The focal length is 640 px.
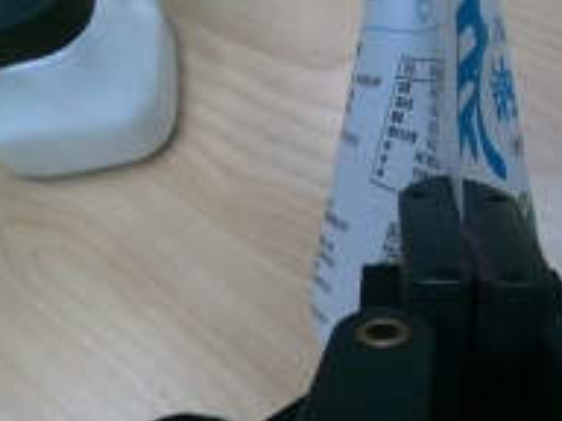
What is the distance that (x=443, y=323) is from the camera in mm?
75

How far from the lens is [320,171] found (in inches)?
9.22

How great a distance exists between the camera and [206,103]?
0.855 ft

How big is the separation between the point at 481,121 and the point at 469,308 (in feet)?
0.145

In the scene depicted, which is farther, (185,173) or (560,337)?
(185,173)

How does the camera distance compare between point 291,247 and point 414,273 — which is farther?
point 291,247

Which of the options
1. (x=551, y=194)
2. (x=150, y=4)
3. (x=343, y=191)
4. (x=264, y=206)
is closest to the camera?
(x=343, y=191)

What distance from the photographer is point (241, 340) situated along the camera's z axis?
8.53 inches

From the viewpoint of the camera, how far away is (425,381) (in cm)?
6.1

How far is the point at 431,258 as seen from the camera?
7.9 cm

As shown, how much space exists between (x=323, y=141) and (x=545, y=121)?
0.082 meters

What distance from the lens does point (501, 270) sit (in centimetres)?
7.4

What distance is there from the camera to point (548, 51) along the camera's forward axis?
0.748 ft

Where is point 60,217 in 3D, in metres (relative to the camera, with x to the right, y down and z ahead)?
(-0.080, 0.003, 0.257)

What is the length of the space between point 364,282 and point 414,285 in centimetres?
1.6

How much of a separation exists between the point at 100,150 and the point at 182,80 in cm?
4.7

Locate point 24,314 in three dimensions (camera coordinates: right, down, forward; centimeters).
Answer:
(-8.8, 3.7, 24.4)

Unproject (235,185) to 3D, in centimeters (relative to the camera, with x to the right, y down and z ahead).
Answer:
(-1.5, -0.9, 24.2)

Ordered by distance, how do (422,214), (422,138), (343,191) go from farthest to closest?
(343,191), (422,138), (422,214)

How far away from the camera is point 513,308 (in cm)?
7.1

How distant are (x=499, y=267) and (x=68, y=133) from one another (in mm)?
189

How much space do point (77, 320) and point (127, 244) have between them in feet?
0.101

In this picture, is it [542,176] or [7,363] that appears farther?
[7,363]
